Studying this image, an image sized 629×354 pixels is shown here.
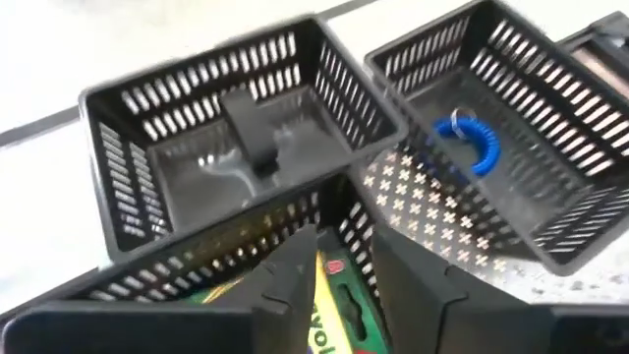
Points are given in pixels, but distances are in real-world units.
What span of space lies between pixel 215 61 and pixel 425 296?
184mm

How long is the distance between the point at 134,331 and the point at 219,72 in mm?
194

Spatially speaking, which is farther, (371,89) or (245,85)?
(245,85)

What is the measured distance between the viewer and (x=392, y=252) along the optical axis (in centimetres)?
8.5

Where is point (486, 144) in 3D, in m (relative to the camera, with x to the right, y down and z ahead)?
(0.117, -0.025, 0.219)

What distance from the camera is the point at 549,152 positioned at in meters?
0.22

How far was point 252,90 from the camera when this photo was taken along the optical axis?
22.5 cm

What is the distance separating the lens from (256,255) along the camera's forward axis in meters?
0.18

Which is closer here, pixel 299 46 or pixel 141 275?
pixel 141 275

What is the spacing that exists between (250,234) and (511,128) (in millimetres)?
202

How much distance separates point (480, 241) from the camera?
0.20m

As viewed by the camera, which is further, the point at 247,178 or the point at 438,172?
the point at 247,178

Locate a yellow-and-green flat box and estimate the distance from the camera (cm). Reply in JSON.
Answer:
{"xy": [329, 315], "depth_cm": 16.1}

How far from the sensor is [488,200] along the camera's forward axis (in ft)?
0.52

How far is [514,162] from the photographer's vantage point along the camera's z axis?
0.722ft

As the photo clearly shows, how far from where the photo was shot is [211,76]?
0.20 metres

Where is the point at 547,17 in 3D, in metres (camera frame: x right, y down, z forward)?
(0.228, -0.161, 0.311)

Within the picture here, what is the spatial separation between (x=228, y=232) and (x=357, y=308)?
81 mm
